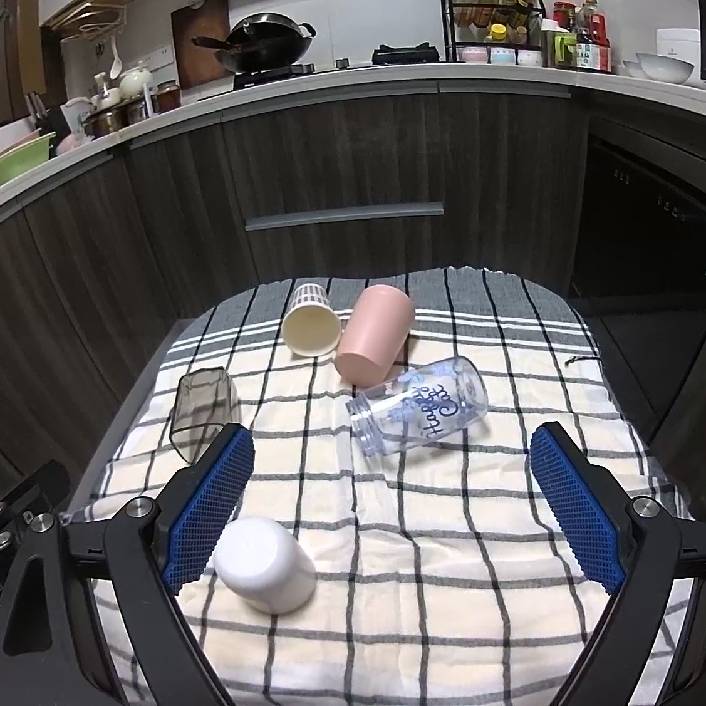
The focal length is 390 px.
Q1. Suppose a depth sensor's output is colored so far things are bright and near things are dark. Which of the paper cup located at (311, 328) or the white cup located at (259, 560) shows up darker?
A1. the white cup

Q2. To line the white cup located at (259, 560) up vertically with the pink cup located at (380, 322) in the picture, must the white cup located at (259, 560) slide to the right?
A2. yes

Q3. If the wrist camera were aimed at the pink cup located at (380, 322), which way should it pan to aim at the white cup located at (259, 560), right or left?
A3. left

